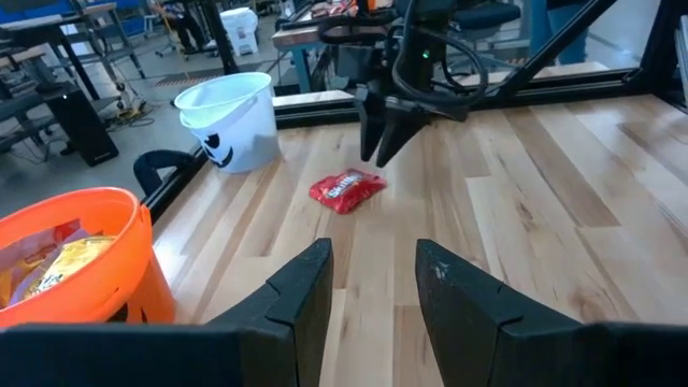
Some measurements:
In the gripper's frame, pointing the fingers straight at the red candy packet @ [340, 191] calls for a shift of 0.7 inches to the left and 3.5 inches down.
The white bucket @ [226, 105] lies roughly 16.7 inches from the fingertips.
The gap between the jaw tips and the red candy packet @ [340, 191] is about 12.9 inches.
